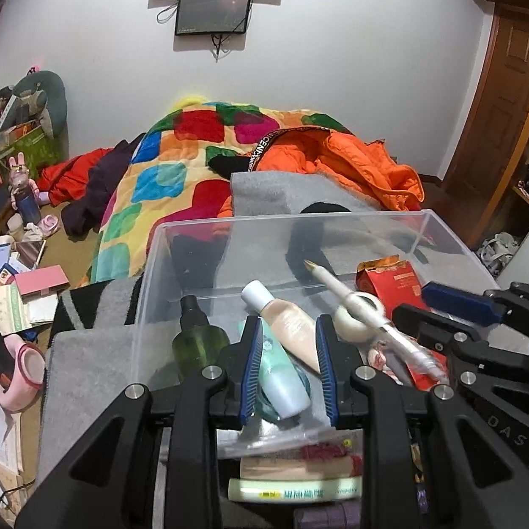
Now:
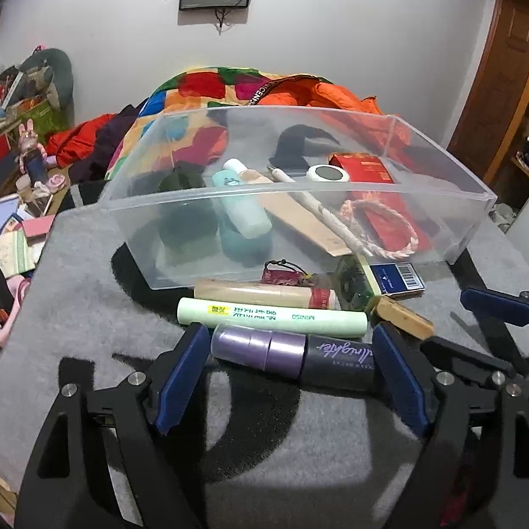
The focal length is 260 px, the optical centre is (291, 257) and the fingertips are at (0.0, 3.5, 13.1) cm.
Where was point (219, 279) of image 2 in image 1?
[260, 454]
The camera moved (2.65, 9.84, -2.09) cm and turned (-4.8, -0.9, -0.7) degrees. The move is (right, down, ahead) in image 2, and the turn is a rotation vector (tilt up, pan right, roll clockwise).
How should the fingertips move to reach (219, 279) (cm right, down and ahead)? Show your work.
Match in image 1: (260, 454)
Lens distortion: too large to triangulate
Estimated depth ≈ 15.3 cm
Right of the camera ≈ -4.4 cm
Down from the camera ≈ 1.3 cm
From the fingertips = (right, down, depth) - fingertips = (-4.4, 1.3, 15.3) - (0.0, 3.5, 13.1) = (-4.4, -2.2, 2.2) cm
Would the fingertips close on that exact spot? no
